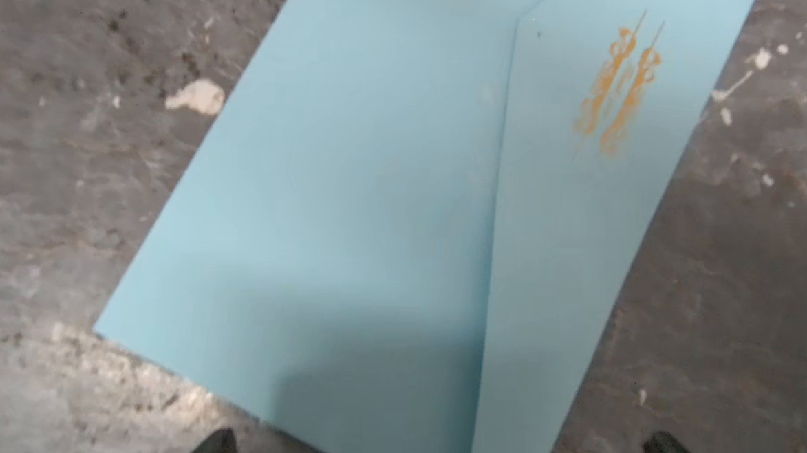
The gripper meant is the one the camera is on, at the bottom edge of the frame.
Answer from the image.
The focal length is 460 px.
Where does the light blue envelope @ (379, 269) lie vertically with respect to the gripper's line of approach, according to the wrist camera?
19 millimeters up
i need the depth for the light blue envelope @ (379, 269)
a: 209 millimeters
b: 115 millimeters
b
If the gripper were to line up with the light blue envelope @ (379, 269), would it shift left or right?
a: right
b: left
b
